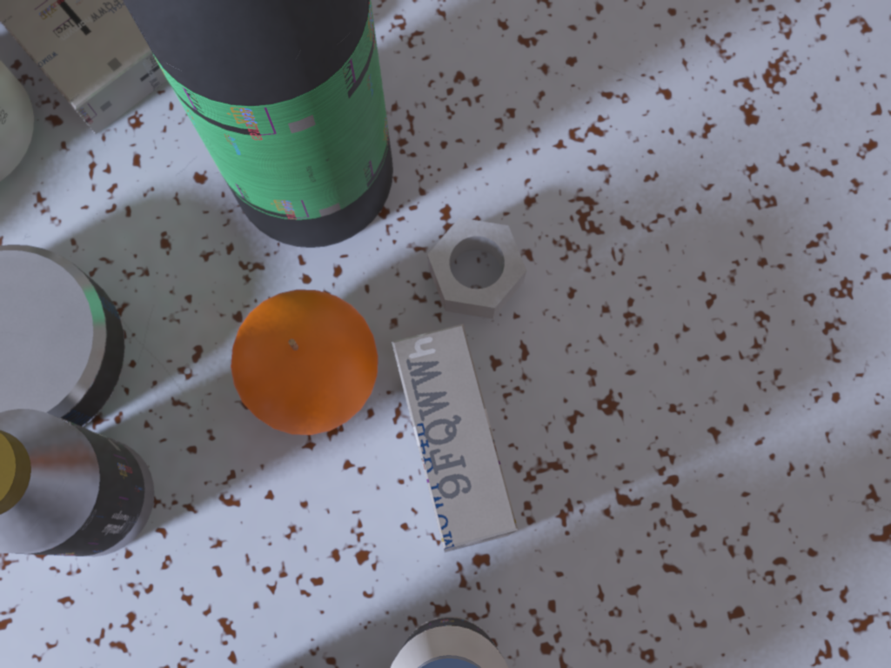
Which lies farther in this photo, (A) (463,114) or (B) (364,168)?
(A) (463,114)

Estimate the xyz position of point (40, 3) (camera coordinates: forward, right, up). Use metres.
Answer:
(0.478, -0.187, 0.152)

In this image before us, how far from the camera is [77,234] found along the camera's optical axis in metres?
0.483

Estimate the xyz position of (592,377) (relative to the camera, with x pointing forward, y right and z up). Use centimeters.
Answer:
(46.7, 6.6, -2.0)

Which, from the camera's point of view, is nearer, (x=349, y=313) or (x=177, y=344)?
(x=349, y=313)

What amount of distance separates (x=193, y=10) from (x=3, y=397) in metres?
0.215

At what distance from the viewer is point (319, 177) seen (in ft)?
1.319

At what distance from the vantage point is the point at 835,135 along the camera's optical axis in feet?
1.617

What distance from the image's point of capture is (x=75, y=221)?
0.484 meters

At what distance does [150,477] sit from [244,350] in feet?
0.270

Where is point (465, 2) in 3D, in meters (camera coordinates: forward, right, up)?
(0.509, 0.010, 0.163)

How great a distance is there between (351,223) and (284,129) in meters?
0.113

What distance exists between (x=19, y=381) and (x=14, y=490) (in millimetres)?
105

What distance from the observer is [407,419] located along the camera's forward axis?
463 millimetres

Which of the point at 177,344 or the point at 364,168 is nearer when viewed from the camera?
the point at 364,168

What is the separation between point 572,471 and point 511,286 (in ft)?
0.283

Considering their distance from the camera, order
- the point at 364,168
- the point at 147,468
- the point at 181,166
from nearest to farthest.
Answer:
1. the point at 364,168
2. the point at 147,468
3. the point at 181,166

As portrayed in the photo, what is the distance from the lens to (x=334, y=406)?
419 mm

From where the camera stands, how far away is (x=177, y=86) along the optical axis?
344 millimetres

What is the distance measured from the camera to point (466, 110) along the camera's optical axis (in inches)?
19.54

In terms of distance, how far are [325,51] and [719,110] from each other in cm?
24.3

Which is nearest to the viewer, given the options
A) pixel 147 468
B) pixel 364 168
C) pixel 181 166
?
pixel 364 168

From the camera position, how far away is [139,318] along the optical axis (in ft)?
1.554
